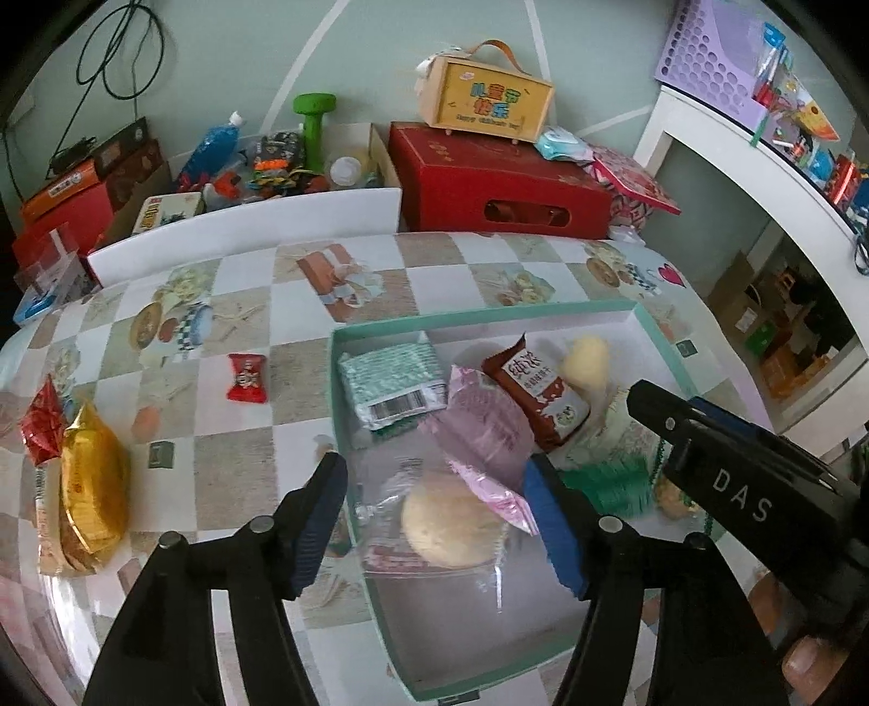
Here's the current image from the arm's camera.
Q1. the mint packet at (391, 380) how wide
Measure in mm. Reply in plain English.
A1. My estimate is 61 mm.

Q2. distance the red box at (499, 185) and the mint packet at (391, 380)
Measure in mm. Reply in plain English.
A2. Best guess: 343 mm.

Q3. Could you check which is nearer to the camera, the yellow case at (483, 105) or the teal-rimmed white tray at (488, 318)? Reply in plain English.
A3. Looks like the teal-rimmed white tray.

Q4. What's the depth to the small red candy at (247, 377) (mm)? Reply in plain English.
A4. Roughly 202 mm from the viewpoint.

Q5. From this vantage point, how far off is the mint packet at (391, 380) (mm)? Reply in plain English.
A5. Its depth is about 202 mm.

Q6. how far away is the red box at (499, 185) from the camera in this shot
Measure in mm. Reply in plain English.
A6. Its depth is about 395 mm.

